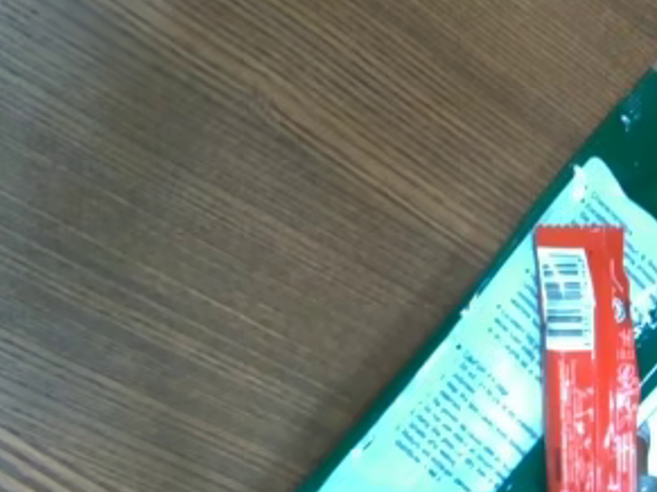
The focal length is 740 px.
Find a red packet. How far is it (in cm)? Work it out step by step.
Location: (590, 359)
Opposite edges: (547, 417), (634, 412)
Size in the image = sqrt((634 - 547)^2 + (417 - 412)^2) = 87 px
True size ≈ 2.8 cm
Distance from the camera = focal length * true size / size in the image = 740 * 2.8 / 87 = 23.8 cm
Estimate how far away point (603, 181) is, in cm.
24.9
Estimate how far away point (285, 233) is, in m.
0.233
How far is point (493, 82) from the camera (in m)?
0.246
